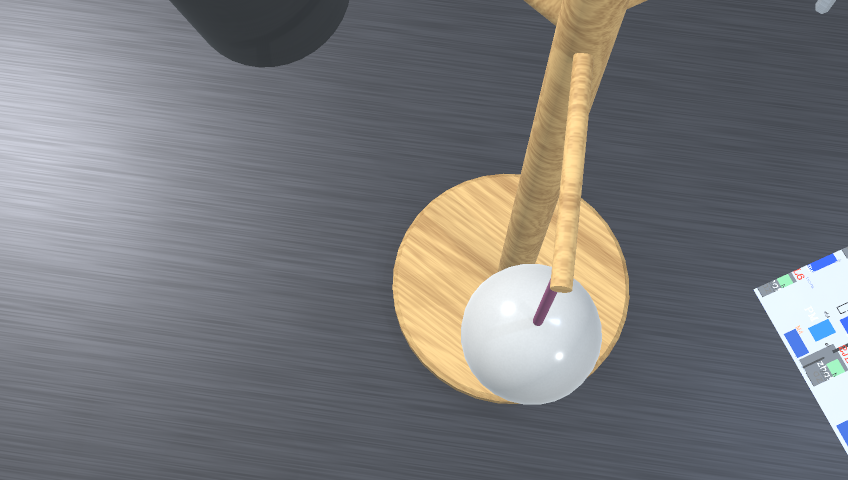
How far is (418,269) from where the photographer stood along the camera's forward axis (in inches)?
24.85

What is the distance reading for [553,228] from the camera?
2.098ft

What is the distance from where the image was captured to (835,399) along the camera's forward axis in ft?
2.03

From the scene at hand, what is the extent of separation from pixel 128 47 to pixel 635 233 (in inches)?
14.57

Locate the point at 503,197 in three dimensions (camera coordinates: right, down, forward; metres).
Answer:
(0.051, -0.027, 0.646)

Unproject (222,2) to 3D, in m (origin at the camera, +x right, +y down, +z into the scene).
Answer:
(-0.074, -0.087, 0.366)

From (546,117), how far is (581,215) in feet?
0.88

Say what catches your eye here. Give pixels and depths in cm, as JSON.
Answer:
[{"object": "ball", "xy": [524, 345], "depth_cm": 37.8}]

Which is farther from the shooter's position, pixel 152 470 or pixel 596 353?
pixel 152 470

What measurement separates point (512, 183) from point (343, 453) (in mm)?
202

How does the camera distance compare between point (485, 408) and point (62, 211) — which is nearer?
point (485, 408)

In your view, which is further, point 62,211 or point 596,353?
point 62,211

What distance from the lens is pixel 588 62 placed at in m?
0.33

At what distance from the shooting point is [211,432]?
614mm

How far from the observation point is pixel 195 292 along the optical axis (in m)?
0.64

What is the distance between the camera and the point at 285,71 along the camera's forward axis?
690 mm

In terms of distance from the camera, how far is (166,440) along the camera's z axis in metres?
0.61

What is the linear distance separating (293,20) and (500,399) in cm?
29.5
